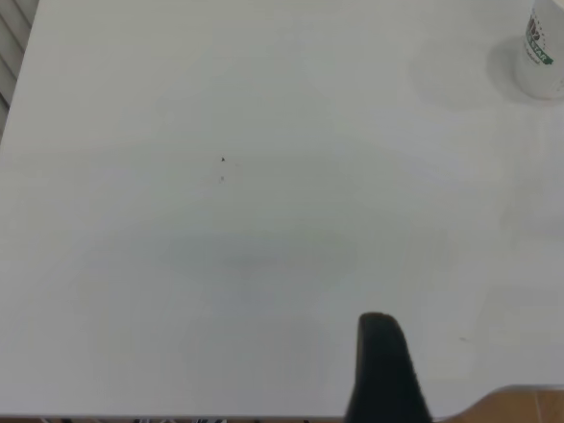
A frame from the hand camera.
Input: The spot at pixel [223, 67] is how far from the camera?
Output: 58.5 centimeters
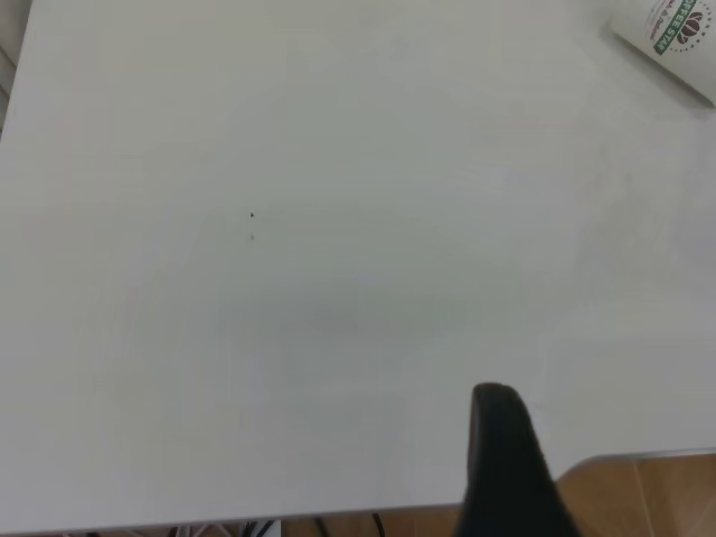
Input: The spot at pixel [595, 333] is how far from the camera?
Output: 49.2 centimeters
